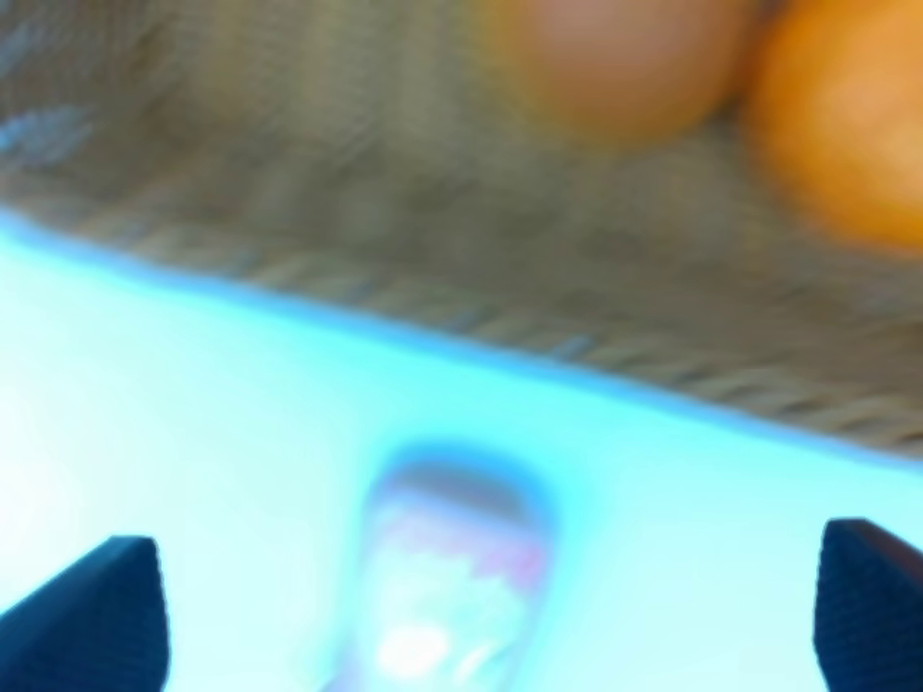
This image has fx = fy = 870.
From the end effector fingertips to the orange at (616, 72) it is 0.148 m.
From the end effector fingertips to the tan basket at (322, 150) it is 0.158 m.
